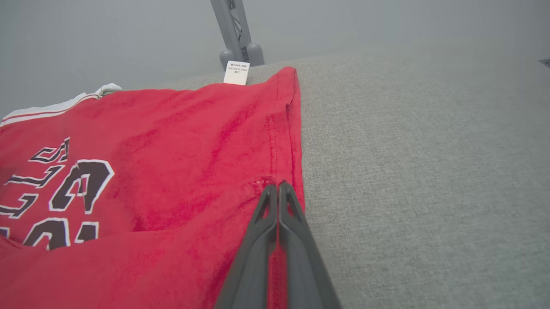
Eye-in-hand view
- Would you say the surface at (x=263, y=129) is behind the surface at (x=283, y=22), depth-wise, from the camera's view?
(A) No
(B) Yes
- (A) No
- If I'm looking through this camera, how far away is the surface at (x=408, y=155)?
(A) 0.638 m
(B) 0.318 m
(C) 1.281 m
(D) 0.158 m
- (D) 0.158 m
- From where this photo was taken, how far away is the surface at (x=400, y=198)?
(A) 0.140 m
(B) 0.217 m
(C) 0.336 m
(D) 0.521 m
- (A) 0.140 m
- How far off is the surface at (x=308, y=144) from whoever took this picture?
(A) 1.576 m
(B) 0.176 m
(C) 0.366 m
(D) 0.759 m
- (B) 0.176 m
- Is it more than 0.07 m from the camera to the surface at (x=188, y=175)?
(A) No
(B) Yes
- (B) Yes
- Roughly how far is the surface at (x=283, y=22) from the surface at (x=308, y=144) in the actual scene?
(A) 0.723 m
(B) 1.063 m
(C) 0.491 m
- (C) 0.491 m
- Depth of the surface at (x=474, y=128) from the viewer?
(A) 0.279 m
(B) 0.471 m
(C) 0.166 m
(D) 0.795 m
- (C) 0.166 m
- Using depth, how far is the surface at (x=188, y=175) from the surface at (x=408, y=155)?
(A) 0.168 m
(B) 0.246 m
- (A) 0.168 m
